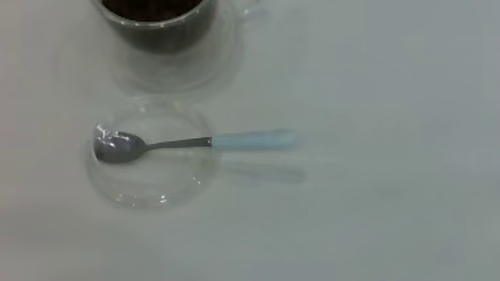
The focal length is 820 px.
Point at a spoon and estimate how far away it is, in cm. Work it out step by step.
Position in the image: (116, 147)
Edge pixels: (93, 147), (292, 147)
Size in pixels = 292 - 93 = 199 px
Physical size: about 13.5 cm
Distance from the camera = focal length * physical size / size in pixels = 820 * 13.5 / 199 = 55.6 cm
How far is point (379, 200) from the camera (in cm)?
54.4
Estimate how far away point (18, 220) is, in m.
0.54
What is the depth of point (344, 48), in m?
0.61
